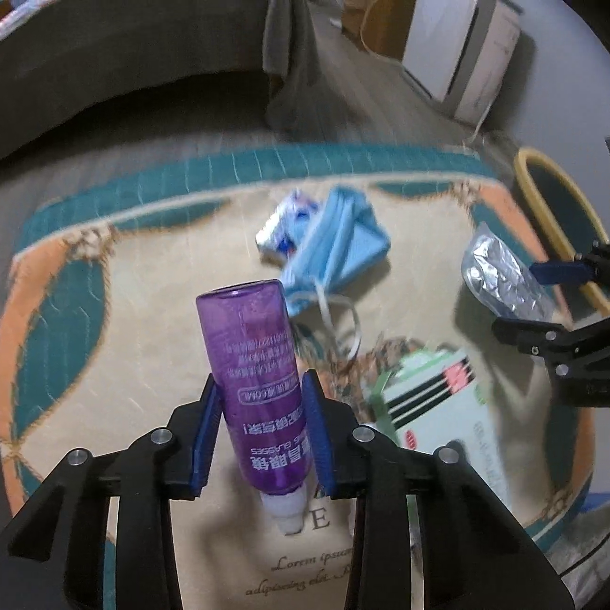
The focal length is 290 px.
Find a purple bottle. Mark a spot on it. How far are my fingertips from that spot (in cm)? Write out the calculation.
Where the fingertips would meet: pixel (264, 385), depth: about 13.1 cm
Purple bottle: pixel (244, 318), depth: about 9.7 cm
Forward = object depth - fingertip depth = 9.7 - 13.1 = -3.4 cm
Right of the fingertips: about -0.7 cm
Down from the fingertips: about -3.2 cm
Distance = sqrt(forward^2 + right^2 + down^2) = sqrt((-3.4)^2 + (-0.7)^2 + (-3.2)^2) = 4.7 cm
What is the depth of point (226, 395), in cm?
10.2
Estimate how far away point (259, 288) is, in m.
0.099
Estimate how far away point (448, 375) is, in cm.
13.1
